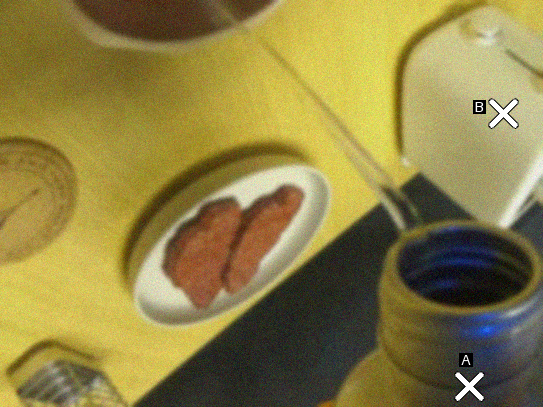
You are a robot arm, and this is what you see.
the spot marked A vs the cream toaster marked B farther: The cream toaster marked B.
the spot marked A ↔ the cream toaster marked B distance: 30.6 cm.
